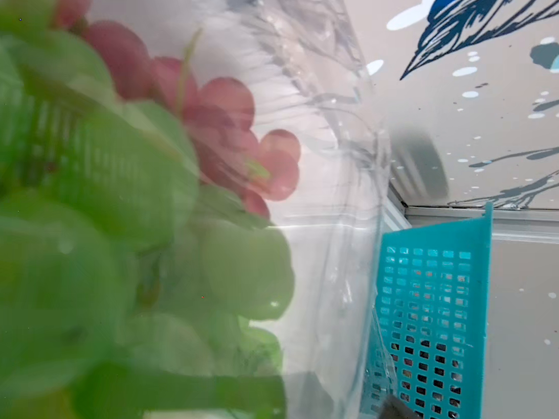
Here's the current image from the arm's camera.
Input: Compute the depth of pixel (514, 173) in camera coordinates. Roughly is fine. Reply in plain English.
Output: That's 20 inches.
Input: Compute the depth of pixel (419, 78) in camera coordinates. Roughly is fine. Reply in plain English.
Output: That's 13 inches.
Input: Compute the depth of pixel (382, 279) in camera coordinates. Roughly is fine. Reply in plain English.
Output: That's 17 inches.
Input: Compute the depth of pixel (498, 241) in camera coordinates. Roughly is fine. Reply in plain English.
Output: That's 26 inches.
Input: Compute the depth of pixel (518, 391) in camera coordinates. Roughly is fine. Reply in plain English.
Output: That's 23 inches.
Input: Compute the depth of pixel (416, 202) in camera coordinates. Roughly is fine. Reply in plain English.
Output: That's 27 inches.
